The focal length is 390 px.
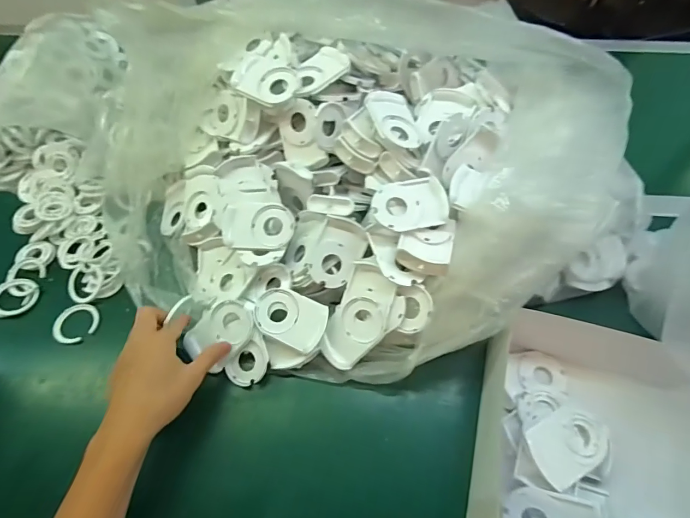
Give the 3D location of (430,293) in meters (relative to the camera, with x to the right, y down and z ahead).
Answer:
(0.092, 0.037, 0.420)

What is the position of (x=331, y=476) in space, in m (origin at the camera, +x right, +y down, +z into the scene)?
(-0.015, 0.229, 0.414)

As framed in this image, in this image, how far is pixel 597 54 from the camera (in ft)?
1.520

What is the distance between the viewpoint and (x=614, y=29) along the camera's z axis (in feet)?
4.990

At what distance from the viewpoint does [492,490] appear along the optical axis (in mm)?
384

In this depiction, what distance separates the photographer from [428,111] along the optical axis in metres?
0.484

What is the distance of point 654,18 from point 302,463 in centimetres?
210.4

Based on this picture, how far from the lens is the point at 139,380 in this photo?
37.0 centimetres

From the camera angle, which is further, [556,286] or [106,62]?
[106,62]

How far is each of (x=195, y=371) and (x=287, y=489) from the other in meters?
0.152

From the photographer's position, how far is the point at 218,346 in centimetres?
42.2

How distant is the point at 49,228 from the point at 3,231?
68mm

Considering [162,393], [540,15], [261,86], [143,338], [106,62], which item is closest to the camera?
[162,393]

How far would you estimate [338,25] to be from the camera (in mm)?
489

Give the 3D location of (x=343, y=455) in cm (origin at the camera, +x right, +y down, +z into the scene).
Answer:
(-0.2, 21.2, 42.3)

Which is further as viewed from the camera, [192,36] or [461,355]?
[192,36]

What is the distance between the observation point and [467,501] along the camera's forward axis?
0.394 metres

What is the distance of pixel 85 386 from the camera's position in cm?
45.4

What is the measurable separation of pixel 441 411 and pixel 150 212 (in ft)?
1.614

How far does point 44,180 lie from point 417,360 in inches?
24.15

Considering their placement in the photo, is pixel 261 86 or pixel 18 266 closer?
pixel 261 86

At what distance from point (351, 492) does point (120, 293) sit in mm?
375

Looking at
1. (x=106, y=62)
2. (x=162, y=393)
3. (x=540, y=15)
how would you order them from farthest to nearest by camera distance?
(x=540, y=15) → (x=106, y=62) → (x=162, y=393)
